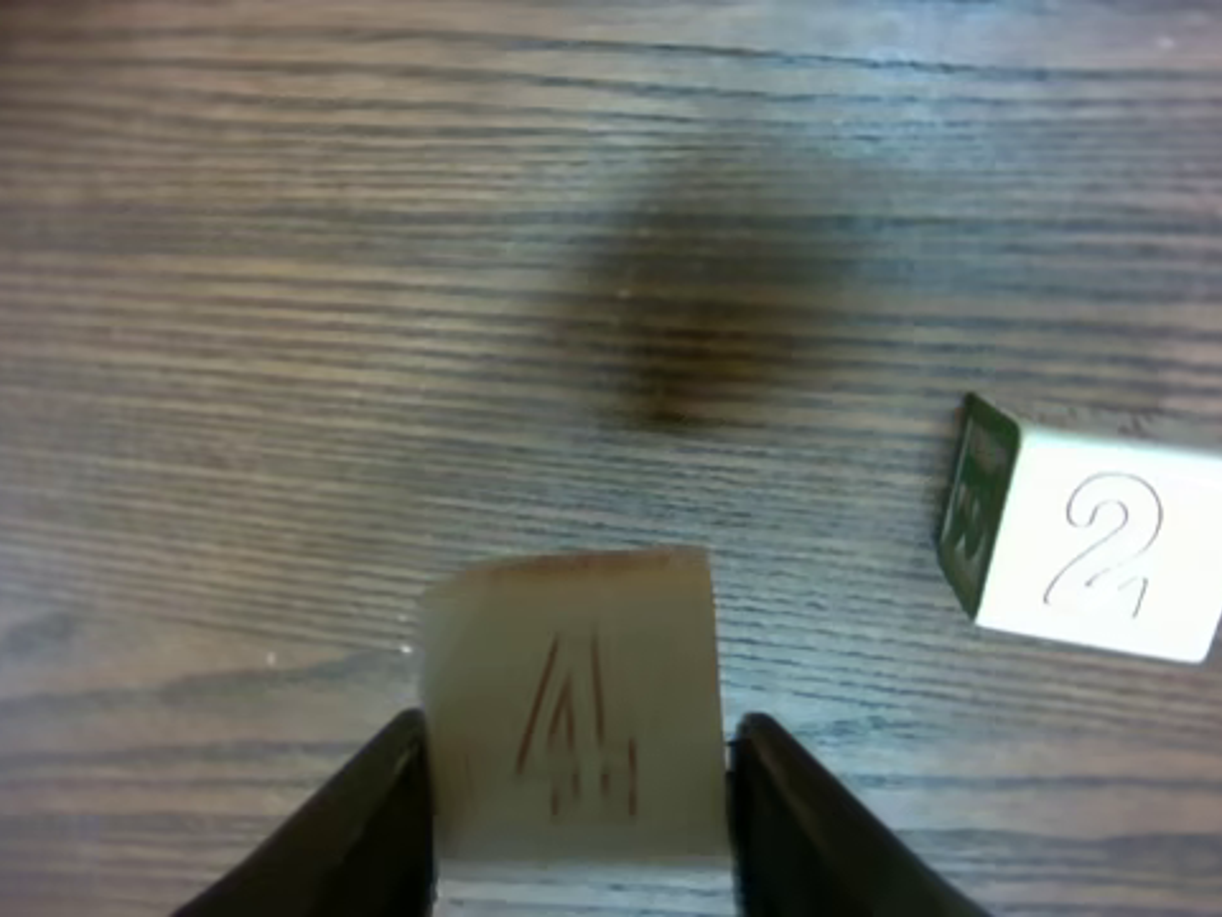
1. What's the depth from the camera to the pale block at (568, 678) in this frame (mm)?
87
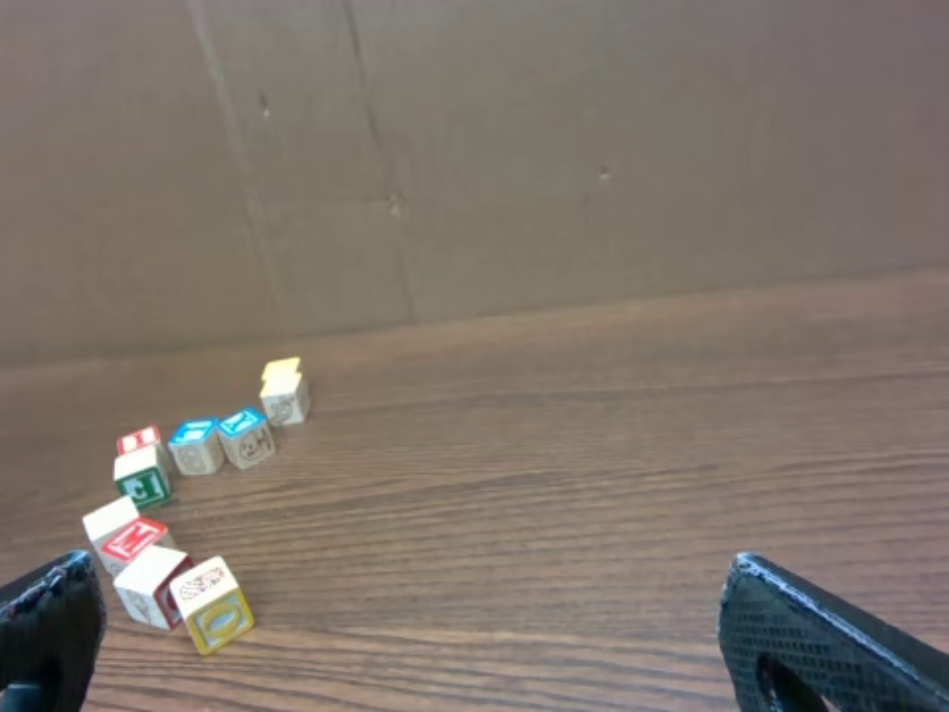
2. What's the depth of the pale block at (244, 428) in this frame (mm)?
469
